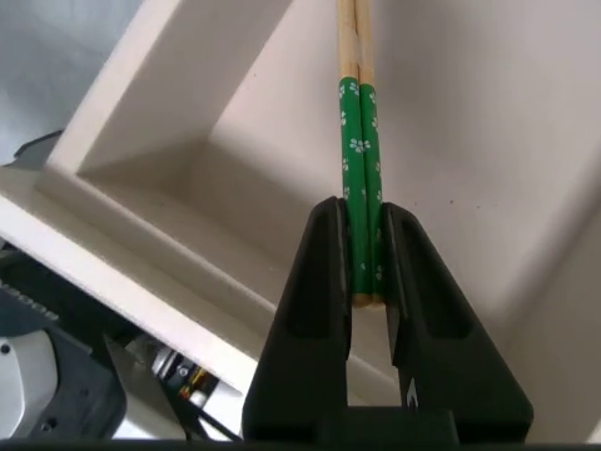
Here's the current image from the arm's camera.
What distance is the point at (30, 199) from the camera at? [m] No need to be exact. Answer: I'd estimate 0.21 metres.
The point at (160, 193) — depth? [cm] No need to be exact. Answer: It's roughly 35 centimetres from the lens.
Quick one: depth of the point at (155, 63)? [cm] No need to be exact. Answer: Close to 25 centimetres.
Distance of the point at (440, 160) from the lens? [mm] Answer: Looks like 365 millimetres.
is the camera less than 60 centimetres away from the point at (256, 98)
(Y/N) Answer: Y
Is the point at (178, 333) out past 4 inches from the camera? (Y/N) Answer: Y
